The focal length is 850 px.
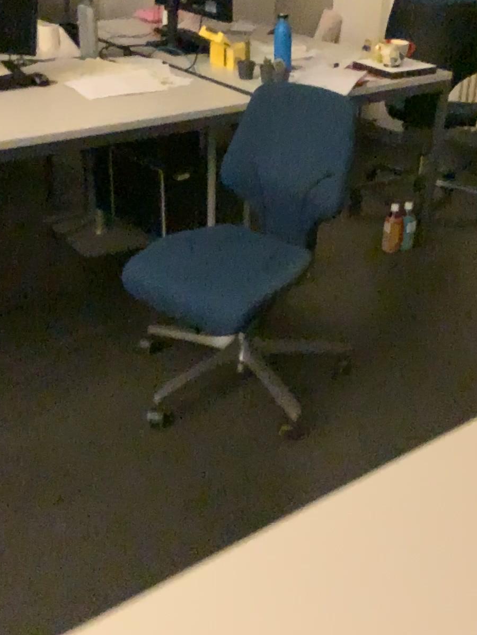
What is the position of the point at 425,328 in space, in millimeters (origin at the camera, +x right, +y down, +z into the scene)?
(641, 38, 2920)

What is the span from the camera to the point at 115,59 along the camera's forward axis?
10.9ft

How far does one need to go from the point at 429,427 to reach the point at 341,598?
155 centimetres

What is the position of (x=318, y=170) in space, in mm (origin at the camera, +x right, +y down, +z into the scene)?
(224, -416, 2369)

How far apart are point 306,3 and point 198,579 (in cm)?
436

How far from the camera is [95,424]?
240 centimetres

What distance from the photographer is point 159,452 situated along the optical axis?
7.54 ft

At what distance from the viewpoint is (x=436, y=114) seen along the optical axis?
3.33 m

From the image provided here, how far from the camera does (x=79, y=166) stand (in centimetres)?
398

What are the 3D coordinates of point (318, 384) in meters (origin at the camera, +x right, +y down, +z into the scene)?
(0.24, 0.20, 2.59)

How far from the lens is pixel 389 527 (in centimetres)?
102

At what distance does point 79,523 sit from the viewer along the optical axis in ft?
6.74

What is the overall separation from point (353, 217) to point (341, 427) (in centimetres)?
160

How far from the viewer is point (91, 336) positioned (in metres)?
2.82

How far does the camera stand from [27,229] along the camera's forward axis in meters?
3.56

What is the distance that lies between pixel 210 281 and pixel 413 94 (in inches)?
61.1

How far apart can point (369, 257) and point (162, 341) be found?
3.46 feet
